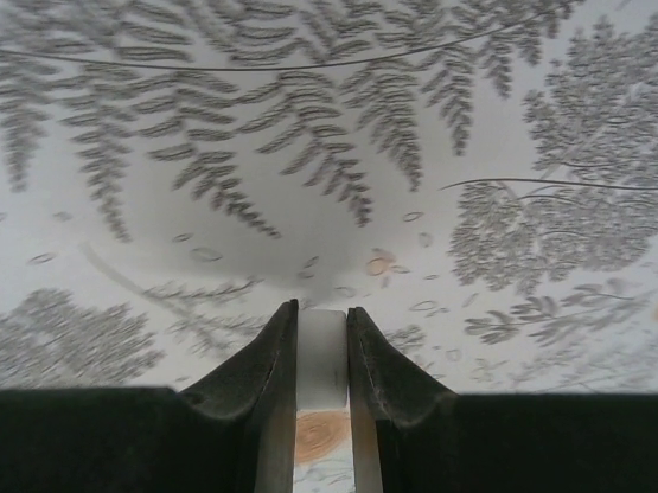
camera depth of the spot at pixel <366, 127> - 134 millimetres
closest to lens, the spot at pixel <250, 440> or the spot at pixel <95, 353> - The spot at pixel <250, 440>
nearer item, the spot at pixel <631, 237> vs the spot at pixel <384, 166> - The spot at pixel <384, 166>
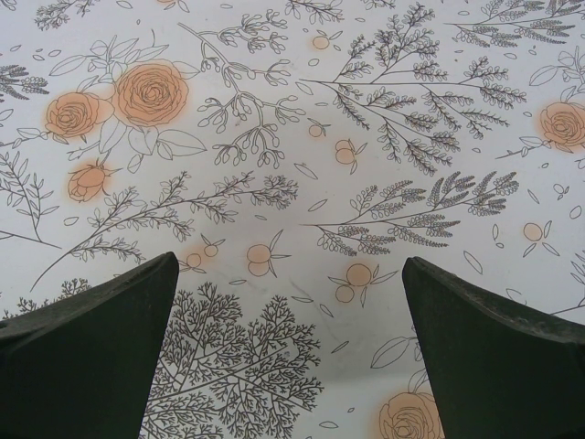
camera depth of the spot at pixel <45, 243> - 168 millimetres
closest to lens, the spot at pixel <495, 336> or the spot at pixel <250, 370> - The spot at pixel <495, 336>
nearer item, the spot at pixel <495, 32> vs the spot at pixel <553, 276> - The spot at pixel <553, 276>
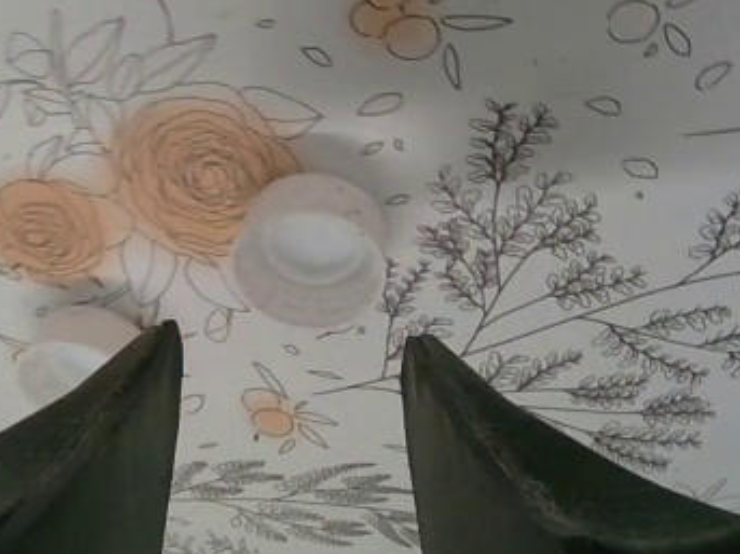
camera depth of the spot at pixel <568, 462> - 90 millimetres
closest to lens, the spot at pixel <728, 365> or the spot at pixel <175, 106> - The spot at pixel <175, 106>
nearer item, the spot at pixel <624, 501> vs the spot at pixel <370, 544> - The spot at pixel <624, 501>
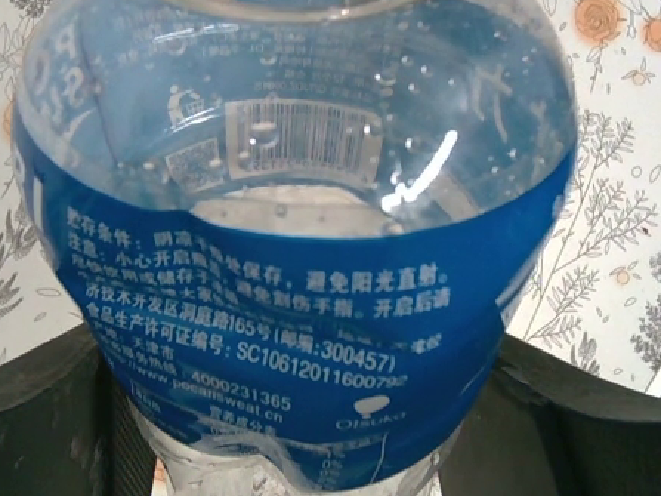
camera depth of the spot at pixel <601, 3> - 348 millimetres
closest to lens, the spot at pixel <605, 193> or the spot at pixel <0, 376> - The spot at pixel <0, 376>
